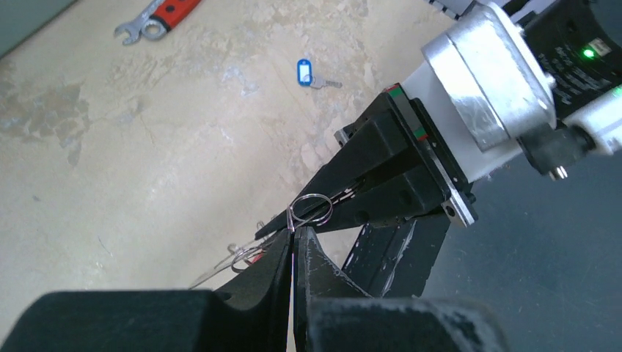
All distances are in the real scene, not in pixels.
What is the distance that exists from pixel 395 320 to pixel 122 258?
1.409 ft

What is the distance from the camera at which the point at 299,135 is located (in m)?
0.469

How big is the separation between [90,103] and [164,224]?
0.643ft

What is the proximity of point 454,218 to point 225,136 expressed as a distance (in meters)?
0.357

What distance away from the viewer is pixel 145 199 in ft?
1.319

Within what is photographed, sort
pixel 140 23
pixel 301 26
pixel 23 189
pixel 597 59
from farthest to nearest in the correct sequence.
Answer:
pixel 301 26 > pixel 140 23 > pixel 23 189 > pixel 597 59

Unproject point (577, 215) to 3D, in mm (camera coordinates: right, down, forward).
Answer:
(438, 63, 521)

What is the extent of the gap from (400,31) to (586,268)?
0.496m

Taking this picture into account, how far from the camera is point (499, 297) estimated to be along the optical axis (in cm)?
45.4

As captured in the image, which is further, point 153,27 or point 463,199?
point 153,27

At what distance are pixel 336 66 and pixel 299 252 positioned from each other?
0.455 m

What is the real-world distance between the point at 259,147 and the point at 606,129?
15.50 inches

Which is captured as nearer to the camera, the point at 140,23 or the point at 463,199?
the point at 463,199

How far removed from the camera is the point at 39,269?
359mm

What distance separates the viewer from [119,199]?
39.6 cm

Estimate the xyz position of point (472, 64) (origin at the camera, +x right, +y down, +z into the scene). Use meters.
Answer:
(0.050, -0.036, 0.099)

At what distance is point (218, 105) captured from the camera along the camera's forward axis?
45.6 centimetres

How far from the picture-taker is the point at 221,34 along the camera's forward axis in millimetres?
490

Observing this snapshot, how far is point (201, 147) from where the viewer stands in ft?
1.426

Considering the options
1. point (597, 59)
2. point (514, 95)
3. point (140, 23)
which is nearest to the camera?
point (514, 95)

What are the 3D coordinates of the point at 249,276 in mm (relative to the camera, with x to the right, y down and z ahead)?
(-19, 28, 89)

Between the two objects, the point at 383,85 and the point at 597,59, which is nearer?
the point at 597,59

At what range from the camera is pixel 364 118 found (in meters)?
0.178
